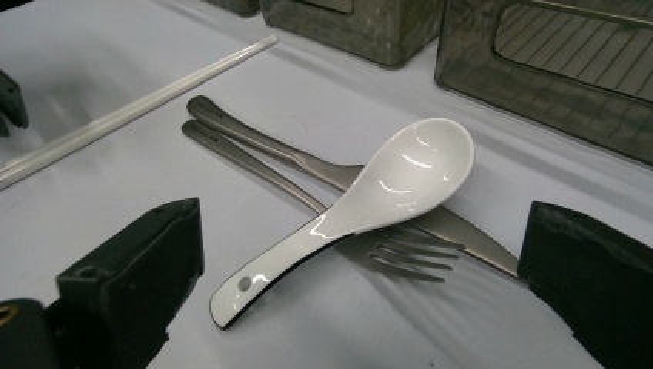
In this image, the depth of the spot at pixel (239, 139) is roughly 0.21 meters.
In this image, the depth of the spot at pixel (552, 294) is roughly 0.08 meters.
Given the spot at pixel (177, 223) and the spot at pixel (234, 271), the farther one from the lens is the spot at pixel (234, 271).
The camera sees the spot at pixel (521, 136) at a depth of 0.18 meters.
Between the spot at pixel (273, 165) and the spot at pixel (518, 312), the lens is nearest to the spot at pixel (518, 312).
